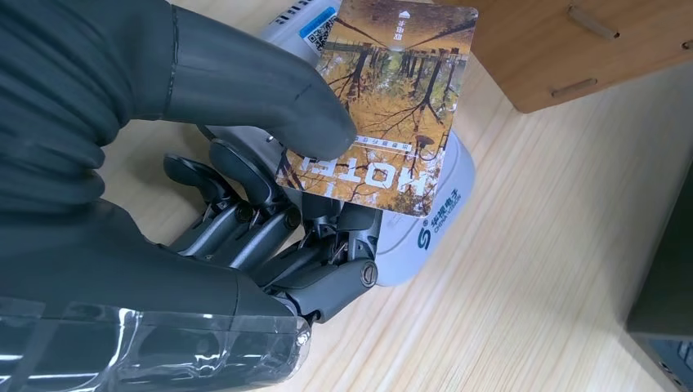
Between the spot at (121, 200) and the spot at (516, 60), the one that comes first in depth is the spot at (121, 200).
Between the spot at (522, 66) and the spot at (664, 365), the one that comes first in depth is the spot at (522, 66).
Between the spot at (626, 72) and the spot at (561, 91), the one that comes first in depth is the spot at (626, 72).
